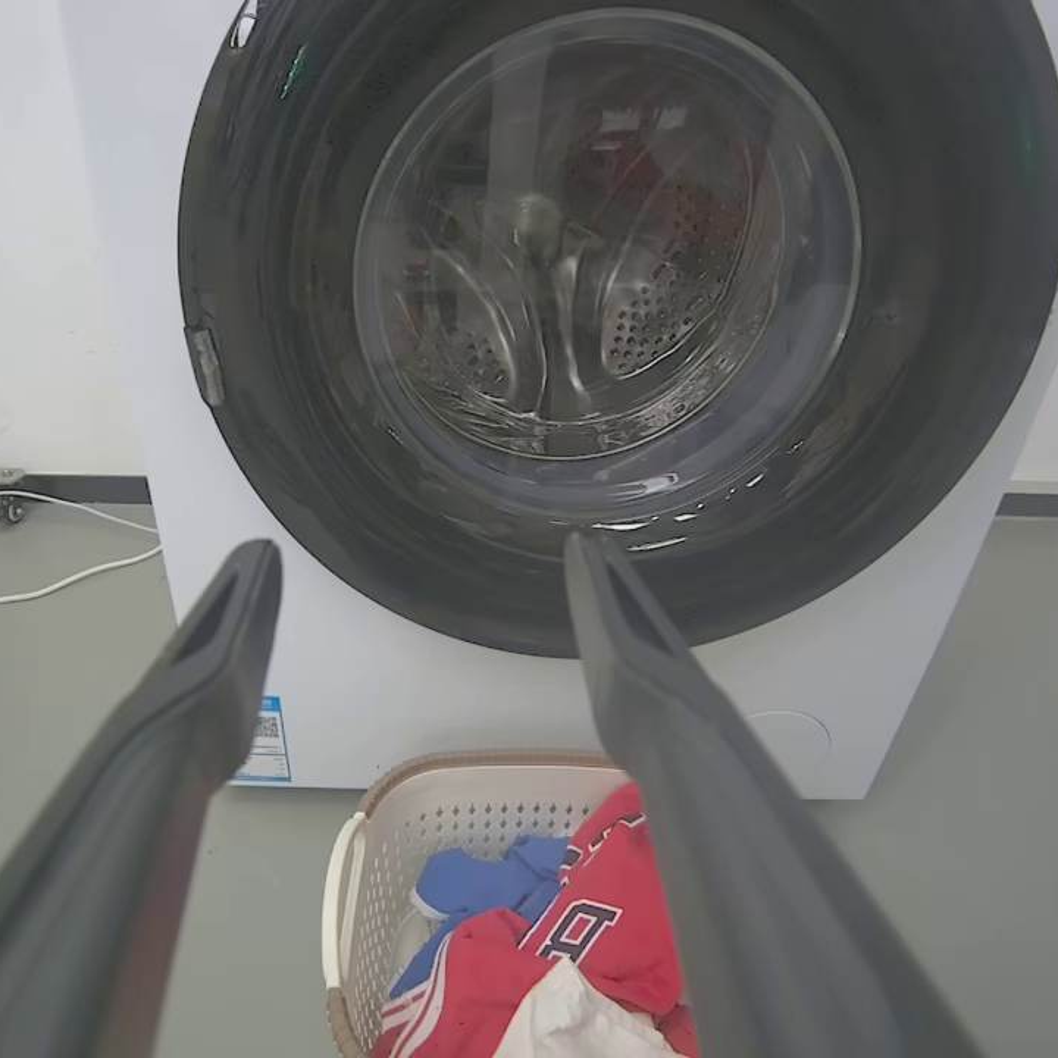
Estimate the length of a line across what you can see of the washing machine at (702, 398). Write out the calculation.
True size ≈ 59.6 cm
Endpoints: (134, 398), (1038, 398)
Apparent size = 1038 - 134 = 904 px
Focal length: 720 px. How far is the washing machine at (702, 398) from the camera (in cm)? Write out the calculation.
Depth = focal length * true size / apparent size = 720 * 59.6 / 904 = 47.5 cm
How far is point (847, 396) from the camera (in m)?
0.439
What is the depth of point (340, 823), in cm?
66.4
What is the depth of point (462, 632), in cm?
52.0
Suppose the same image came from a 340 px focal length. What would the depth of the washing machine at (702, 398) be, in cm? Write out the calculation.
Depth = focal length * true size / apparent size = 340 * 59.6 / 904 = 22.4 cm
